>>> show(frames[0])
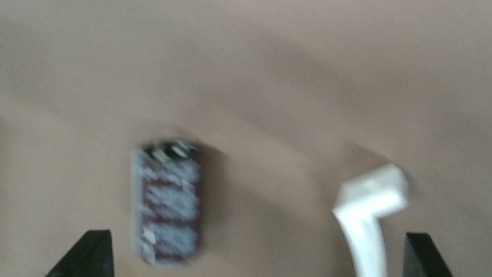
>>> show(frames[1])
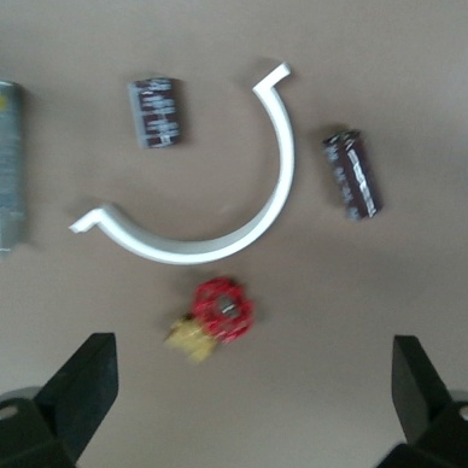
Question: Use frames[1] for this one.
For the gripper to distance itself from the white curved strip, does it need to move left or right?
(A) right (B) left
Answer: (A) right

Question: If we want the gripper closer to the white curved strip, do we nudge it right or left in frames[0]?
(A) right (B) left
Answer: (A) right

